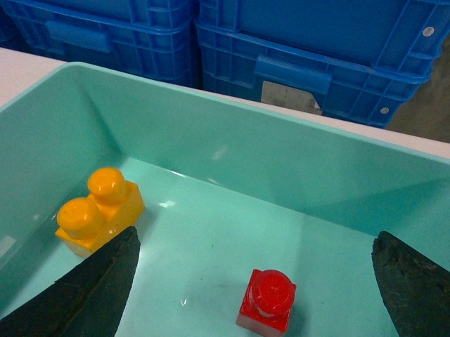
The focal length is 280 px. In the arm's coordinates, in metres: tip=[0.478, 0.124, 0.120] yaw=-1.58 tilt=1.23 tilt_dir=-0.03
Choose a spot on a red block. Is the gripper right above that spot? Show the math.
Red block: pixel (267, 300)
Spot straight below the gripper: (238, 314)
Gap right in the image ≈ 0.016 m
Gap up in the image ≈ 0.002 m
Image right, in the arm's axes = (cos(yaw), sin(yaw)) = (cos(-1.58), sin(-1.58)) = (-0.009, -1.000)
Image up, in the arm's axes = (-sin(yaw), cos(yaw)) = (1.000, -0.009)
Move = gap right × image right + gap up × image up = 0.016 × (-0.009, -1.000) + 0.002 × (1.000, -0.009) = (0.002, -0.016) m
Target = tip + move = (0.478, 0.124) + (0.002, -0.016) = (0.480, 0.108) m
Length of the move = √(0.002² + (-0.016)²) = 0.016 m
Lined up (within 0.02 m)? 0.016 < 0.02, so yes
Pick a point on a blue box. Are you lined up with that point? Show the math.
Blue box: pixel (283, 40)
Spot straight below the gripper: (238, 314)
Gap right in the image ≈ 0.058 m
Gap up in the image ≈ 0.327 m
Image right, in the arm's axes = (cos(yaw), sin(yaw)) = (cos(-1.58), sin(-1.58)) = (-0.009, -1.000)
Image up, in the arm's axes = (-sin(yaw), cos(yaw)) = (1.000, -0.009)
Move = gap right × image right + gap up × image up = 0.058 × (-0.009, -1.000) + 0.327 × (1.000, -0.009) = (0.326, -0.061) m
Target = tip + move = (0.478, 0.124) + (0.326, -0.061) = (0.804, 0.063) m
Length of the move = √(0.326² + (-0.061)²) = 0.332 m
Lined up (within 0.02 m)? 0.332 ≥ 0.02, so no
